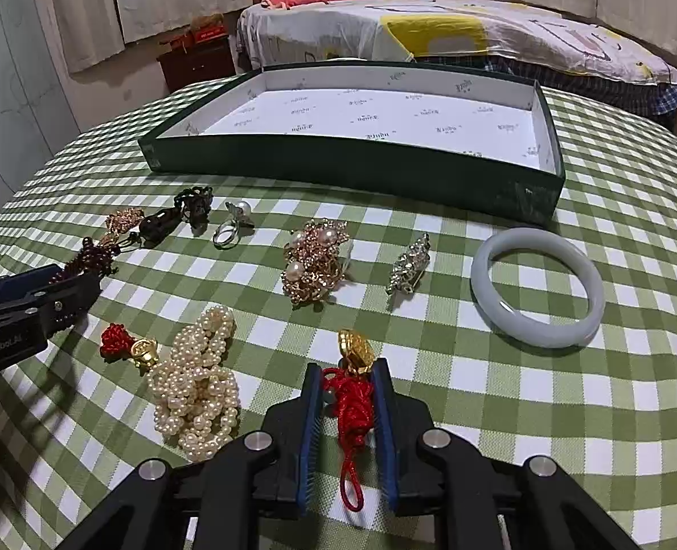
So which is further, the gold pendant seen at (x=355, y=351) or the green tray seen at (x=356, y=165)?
the green tray
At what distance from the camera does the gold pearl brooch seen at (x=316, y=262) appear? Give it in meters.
0.155 m
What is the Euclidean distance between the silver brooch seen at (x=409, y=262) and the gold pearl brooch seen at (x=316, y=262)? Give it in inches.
1.6 in
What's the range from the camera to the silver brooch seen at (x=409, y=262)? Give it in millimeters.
155 mm
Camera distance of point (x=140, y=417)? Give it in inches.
4.8 in
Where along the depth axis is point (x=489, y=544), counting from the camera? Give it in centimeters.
4.2 cm
